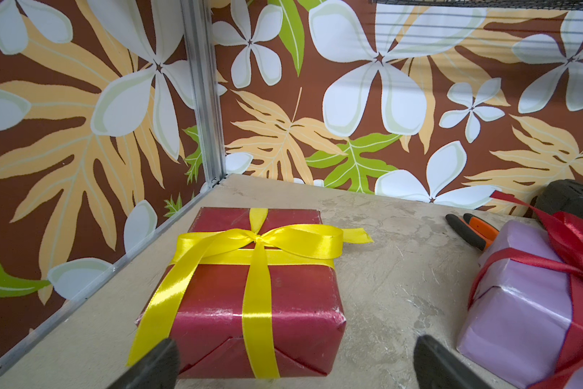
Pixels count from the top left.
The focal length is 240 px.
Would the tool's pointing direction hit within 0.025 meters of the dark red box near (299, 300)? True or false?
False.
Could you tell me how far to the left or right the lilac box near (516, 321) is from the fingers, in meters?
right 0.166
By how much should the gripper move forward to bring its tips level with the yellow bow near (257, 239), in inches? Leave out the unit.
4.6
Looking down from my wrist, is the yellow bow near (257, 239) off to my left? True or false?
True.
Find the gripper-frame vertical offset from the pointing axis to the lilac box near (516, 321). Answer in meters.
down 0.063
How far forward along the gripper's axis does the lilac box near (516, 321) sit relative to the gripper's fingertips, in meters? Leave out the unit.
0.067
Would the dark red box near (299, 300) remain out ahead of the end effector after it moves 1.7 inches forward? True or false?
True.
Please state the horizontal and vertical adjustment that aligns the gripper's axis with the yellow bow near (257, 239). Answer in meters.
left 0.036; down 0.027
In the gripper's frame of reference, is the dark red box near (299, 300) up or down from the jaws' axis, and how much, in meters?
down 0.039
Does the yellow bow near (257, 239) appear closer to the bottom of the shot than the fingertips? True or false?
False.
